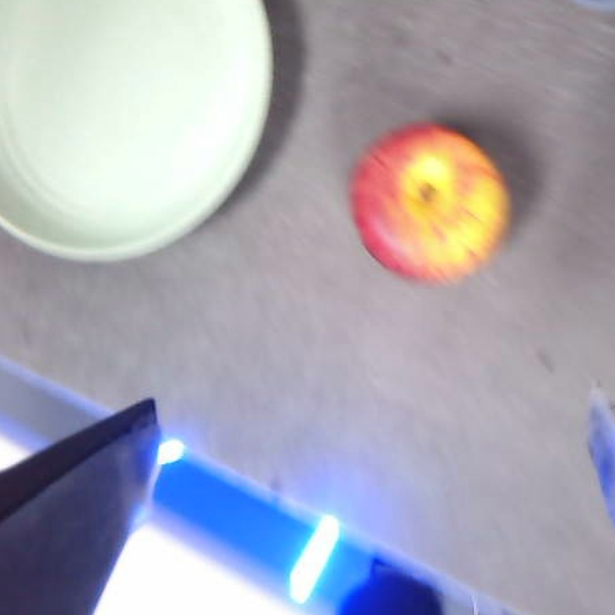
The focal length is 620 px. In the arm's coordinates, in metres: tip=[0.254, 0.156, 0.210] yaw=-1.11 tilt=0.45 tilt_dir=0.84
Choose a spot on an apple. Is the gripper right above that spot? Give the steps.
Apple: pixel (429, 193)
Going straight down, the gripper lands at: (441, 362)
Error right in the picture: about -0.002 m
Error up in the picture: about 0.077 m
Picture right, in the arm's axes = (cos(yaw), sin(yaw)) = (cos(-1.11), sin(-1.11)) = (0.445, -0.896)
Picture up, in the arm's axes = (-sin(yaw), cos(yaw)) = (0.896, 0.445)
Move = error right * picture right + error up * picture up = -0.002 * (0.445, -0.896) + 0.077 * (0.896, 0.445) = (0.068, 0.036) m
New position = tip + move = (0.254, 0.156) + (0.068, 0.036) = (0.322, 0.192) m
Length of the move = sqrt(0.068^2 + 0.036^2) = 0.077 m
Lined up (within 0.02 m)? 0.077 >= 0.02, so no
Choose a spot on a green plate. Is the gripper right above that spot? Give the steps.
Green plate: pixel (103, 95)
Going straight down, the gripper lands at: (441, 362)
Error right in the picture: about -0.197 m
Error up in the picture: about 0.149 m
Picture right, in the arm's axes = (cos(yaw), sin(yaw)) = (cos(-1.11), sin(-1.11)) = (0.445, -0.896)
Picture up, in the arm's axes = (-sin(yaw), cos(yaw)) = (0.896, 0.445)
Move = error right * picture right + error up * picture up = -0.197 * (0.445, -0.896) + 0.149 * (0.896, 0.445) = (0.046, 0.243) m
New position = tip + move = (0.254, 0.156) + (0.046, 0.243) = (0.300, 0.399) m
Length of the move = sqrt(0.046^2 + 0.243^2) = 0.247 m
Lined up (within 0.02 m)? 0.247 >= 0.02, so no
